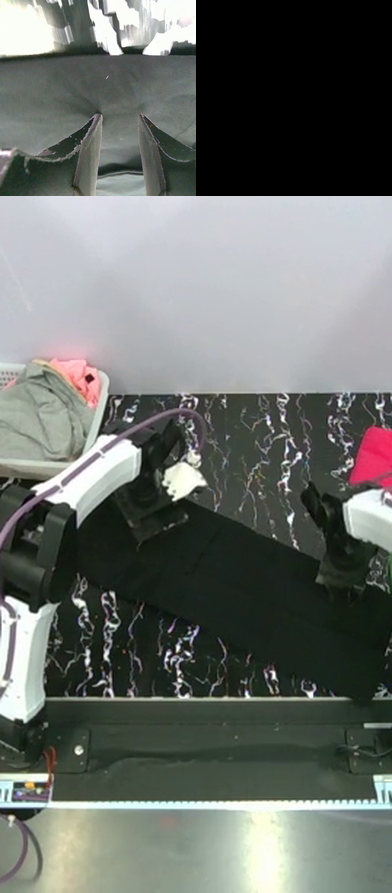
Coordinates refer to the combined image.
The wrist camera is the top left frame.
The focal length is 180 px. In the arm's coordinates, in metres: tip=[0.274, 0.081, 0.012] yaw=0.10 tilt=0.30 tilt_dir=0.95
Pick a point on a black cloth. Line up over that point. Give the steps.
Black cloth: pixel (64, 88)
Where the gripper would land: (117, 111)
Gap right in the image ≈ -0.038 m
Gap up in the image ≈ 0.029 m
Image right, in the arm's axes = (cos(yaw), sin(yaw)) = (cos(0.10), sin(0.10)) = (0.995, 0.100)
Image up, in the arm's axes = (-sin(yaw), cos(yaw)) = (-0.100, 0.995)
Move = gap right × image right + gap up × image up = -0.038 × (0.995, 0.100) + 0.029 × (-0.100, 0.995) = (-0.041, 0.025) m
Target = tip + move = (0.274, 0.081) + (-0.041, 0.025) = (0.233, 0.106) m
Distance to move = √((-0.041)² + 0.025²) = 0.048 m
Lined up already (within 0.02 m)? 0.048 ≥ 0.02, so no
